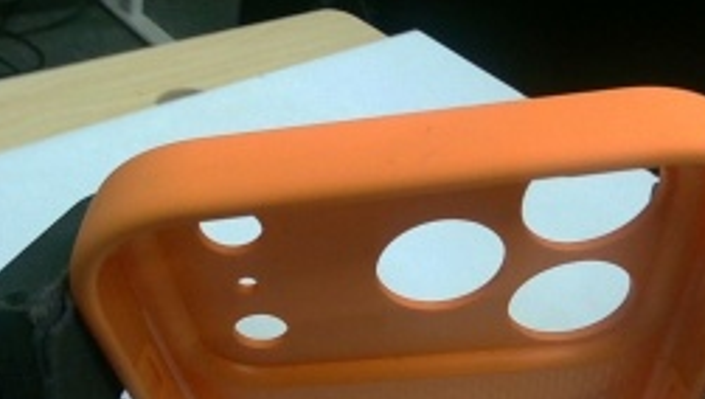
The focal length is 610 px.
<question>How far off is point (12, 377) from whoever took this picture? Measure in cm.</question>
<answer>6.6 cm.</answer>
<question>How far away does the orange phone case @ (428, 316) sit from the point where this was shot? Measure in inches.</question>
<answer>3.3 in.</answer>
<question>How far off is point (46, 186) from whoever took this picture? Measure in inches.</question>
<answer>12.6 in.</answer>
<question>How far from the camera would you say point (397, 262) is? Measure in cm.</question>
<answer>34.0 cm.</answer>
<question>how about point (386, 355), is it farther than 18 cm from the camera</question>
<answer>No.</answer>
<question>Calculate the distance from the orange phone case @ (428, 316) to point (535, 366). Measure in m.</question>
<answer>0.018 m.</answer>
